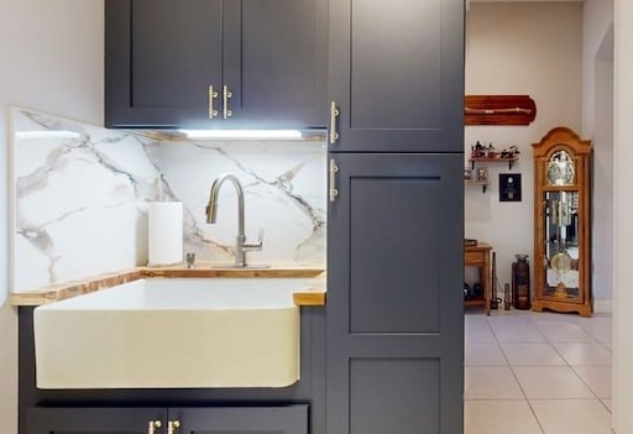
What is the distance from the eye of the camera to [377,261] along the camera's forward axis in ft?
4.58

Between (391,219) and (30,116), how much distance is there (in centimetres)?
121

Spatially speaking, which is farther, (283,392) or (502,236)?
(502,236)

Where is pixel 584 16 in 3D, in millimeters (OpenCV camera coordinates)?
(2839, -2124, 4233)

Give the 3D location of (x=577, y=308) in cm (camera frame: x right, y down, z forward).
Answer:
(260, 91, 406)

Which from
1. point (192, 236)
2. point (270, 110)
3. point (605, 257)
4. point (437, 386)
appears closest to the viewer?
point (437, 386)

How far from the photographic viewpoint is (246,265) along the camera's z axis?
1.94 m

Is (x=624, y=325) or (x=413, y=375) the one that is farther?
(x=624, y=325)

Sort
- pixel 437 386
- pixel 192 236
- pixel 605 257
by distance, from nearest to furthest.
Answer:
pixel 437 386 → pixel 192 236 → pixel 605 257

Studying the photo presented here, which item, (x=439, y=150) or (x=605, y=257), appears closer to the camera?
(x=439, y=150)

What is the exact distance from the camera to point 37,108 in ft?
4.67

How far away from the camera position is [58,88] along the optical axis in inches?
58.9

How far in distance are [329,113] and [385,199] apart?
0.34 m

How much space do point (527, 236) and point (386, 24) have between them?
3.77 m

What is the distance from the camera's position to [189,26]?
1.65 metres

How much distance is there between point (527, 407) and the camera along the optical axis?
2.30 m

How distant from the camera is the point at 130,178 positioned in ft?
6.12

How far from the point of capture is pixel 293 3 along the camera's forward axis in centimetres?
161

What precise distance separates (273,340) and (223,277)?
23.8 inches

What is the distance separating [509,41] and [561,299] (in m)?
2.78

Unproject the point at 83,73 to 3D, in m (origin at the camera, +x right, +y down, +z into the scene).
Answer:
(-0.86, -0.53, 1.60)

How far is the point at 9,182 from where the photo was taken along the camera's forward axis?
1.35 m

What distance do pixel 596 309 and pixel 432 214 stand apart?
12.6ft
